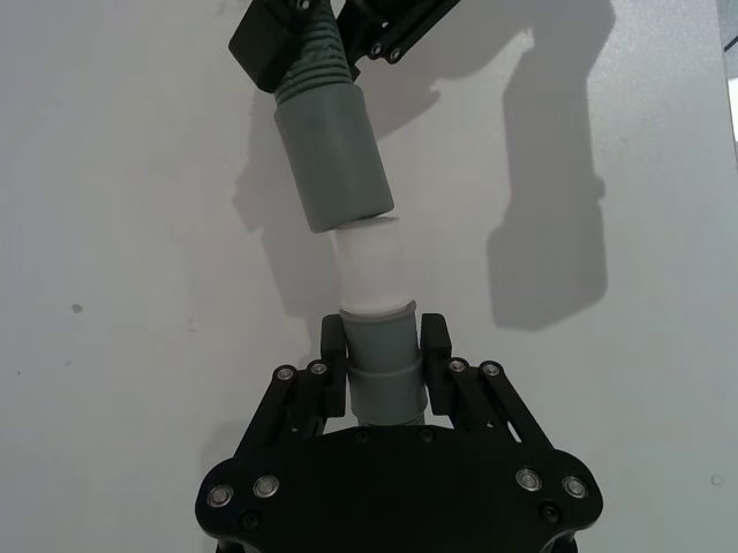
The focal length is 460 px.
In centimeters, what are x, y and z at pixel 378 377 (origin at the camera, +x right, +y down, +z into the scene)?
(0.4, 3.4, 15.7)

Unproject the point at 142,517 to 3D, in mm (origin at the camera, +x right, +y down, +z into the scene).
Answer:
(-117, 124, 232)

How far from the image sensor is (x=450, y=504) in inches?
3.71

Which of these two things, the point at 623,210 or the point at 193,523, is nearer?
the point at 623,210

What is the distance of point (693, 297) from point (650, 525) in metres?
0.110

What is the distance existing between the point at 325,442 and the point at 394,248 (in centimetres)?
6.9

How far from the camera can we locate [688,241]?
19.4 cm

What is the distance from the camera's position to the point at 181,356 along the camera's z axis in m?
0.223

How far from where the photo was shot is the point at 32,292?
0.224 m

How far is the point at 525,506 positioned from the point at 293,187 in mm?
161

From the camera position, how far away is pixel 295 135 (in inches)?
5.74

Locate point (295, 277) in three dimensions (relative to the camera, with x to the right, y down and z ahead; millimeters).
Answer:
(-34, -1, 215)

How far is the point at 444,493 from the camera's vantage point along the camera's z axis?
0.097 metres

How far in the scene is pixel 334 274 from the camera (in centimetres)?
21.3

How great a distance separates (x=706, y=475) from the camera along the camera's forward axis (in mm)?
207

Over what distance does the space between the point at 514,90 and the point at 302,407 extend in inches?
6.19

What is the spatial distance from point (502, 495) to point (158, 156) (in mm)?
203

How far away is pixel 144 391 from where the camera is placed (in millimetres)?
226
